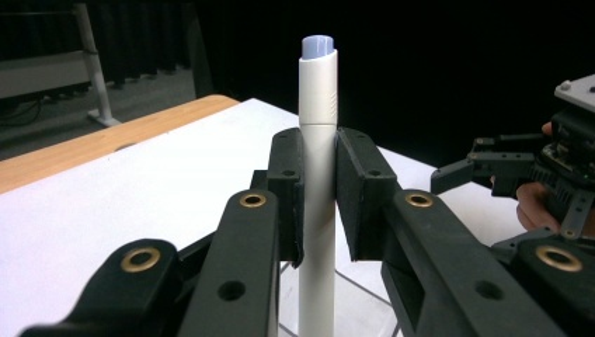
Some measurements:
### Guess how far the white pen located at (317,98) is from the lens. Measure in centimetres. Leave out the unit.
9.7

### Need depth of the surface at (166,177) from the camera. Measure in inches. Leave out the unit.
14.4

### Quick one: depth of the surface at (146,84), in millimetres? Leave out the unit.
2287

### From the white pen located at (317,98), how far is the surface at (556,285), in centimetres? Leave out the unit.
7.3

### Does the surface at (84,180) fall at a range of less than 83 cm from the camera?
Yes.

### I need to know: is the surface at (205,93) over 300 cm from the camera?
No.

